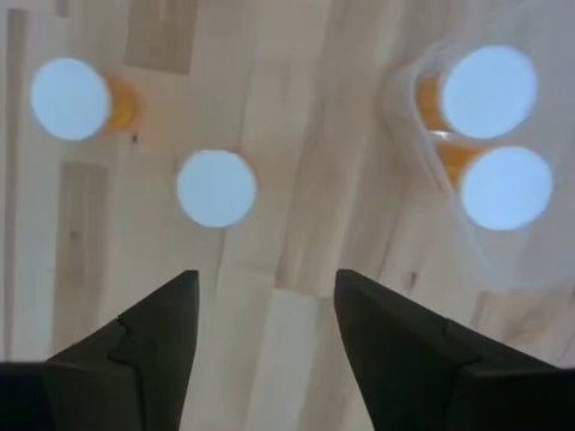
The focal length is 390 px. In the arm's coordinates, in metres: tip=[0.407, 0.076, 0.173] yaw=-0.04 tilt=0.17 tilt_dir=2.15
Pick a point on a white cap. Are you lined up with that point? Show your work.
White cap: at (489, 90)
Going straight down, the gripper lands at: (271, 188)
Error right in the image ≈ 0.108 m
Error up in the image ≈ 0.062 m
Image right, in the arm's axes = (cos(yaw), sin(yaw)) = (cos(-0.04), sin(-0.04)) = (0.999, -0.040)
Image up, in the arm's axes = (-sin(yaw), cos(yaw)) = (0.040, 0.999)
Move = error right × image right + error up × image up = 0.108 × (0.999, -0.040) + 0.062 × (0.040, 0.999) = (0.110, 0.058) m
New position = tip + move = (0.407, 0.076) + (0.110, 0.058) = (0.517, 0.134) m
Distance to move = √(0.110² + 0.058²) = 0.124 m
Lined up (within 0.02 m)? 0.124 ≥ 0.02, so no
